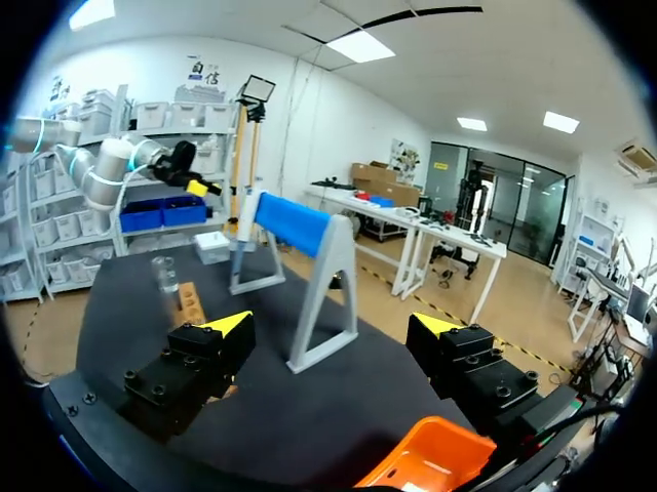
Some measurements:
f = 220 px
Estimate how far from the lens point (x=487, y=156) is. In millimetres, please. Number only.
4216
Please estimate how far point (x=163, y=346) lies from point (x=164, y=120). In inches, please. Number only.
74.8
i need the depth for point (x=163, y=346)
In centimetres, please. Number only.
29.2
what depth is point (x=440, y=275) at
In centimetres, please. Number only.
252.2
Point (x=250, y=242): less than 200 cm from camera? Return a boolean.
true
